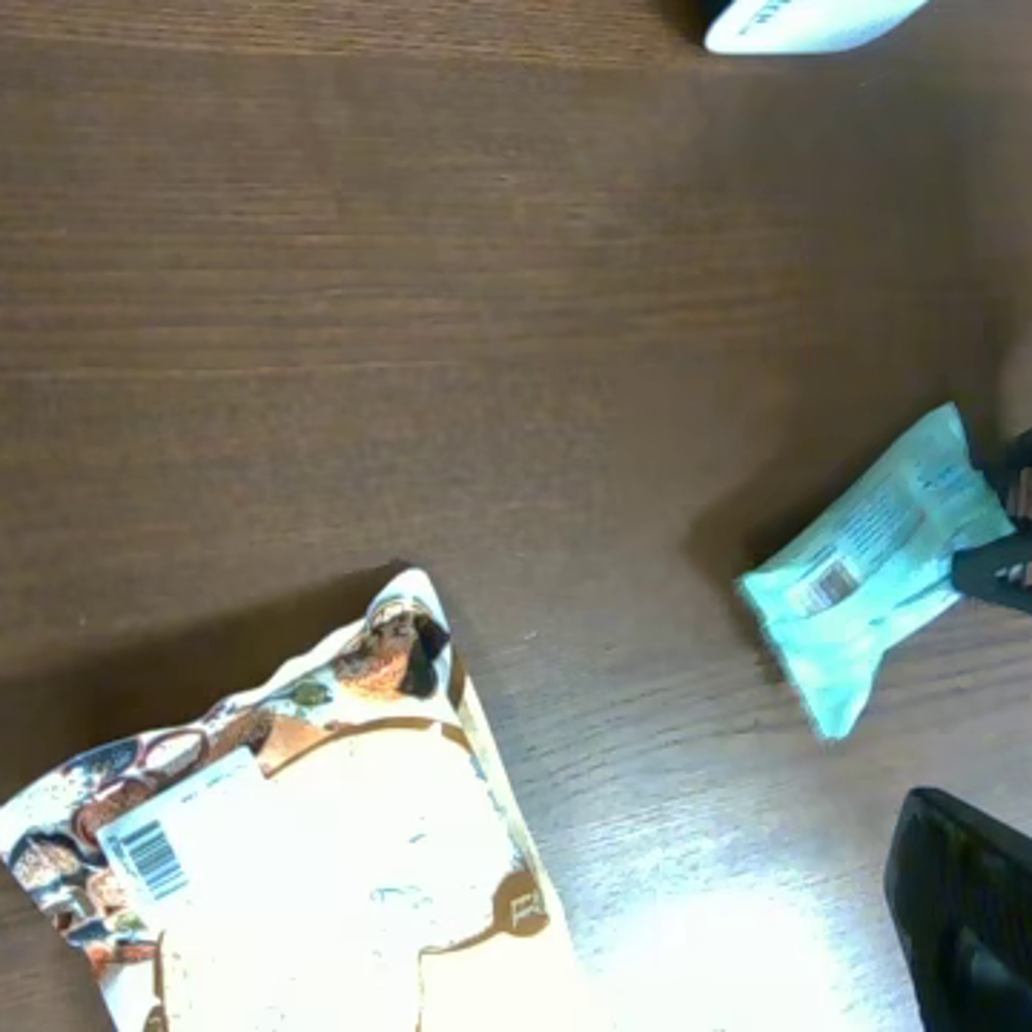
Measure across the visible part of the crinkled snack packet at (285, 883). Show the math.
Real span ≈ 14.3 cm
Edge pixels: (88, 962), (509, 794)
Apparent span = √((509 - 88)² + (962 - 794)²) = 453 px
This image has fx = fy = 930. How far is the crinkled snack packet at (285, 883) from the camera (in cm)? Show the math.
Distance = focal length × real span / apparent span = 930 × 14.3 / 453 = 29.4 cm
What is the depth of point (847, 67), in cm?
39.0
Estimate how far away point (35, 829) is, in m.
0.263
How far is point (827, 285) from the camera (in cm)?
38.9
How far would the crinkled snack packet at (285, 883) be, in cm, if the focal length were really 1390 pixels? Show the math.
Distance = focal length × real span / apparent span = 1390 × 14.3 / 453 = 43.9 cm
